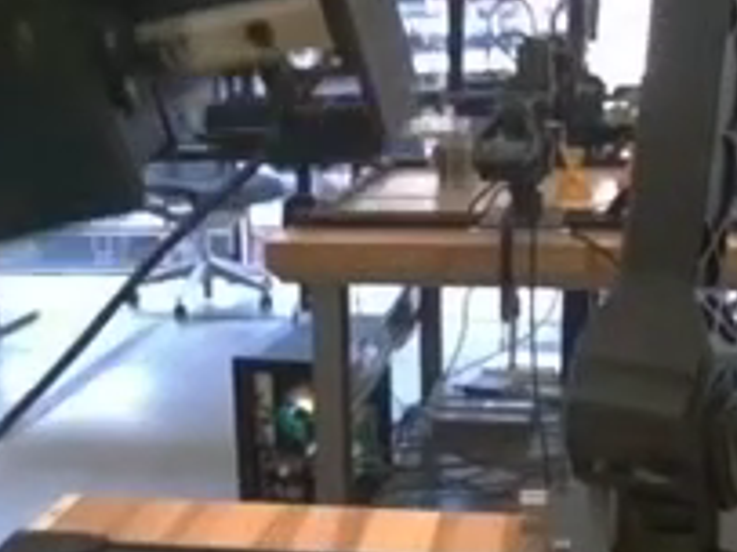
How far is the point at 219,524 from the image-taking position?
760mm

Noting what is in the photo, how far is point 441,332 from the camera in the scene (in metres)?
3.143

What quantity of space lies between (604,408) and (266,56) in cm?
37.0

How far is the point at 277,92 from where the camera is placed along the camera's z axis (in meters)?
0.237

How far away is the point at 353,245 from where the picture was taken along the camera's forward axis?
185.1cm

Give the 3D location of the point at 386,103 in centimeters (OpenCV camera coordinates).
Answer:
(0.3, -3.1, 21.7)

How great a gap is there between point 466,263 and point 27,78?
5.218 ft

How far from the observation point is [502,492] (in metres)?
2.408

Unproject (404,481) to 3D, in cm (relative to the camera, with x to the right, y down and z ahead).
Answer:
(7.5, 43.6, 246.2)

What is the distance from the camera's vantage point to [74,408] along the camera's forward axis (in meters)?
3.741

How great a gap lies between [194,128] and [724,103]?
0.356 meters

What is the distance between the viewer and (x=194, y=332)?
4676 mm

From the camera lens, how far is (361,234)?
192.3 cm

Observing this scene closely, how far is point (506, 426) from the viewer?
274.8 cm

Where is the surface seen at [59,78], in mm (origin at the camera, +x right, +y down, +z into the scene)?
(-60, -38, 229)
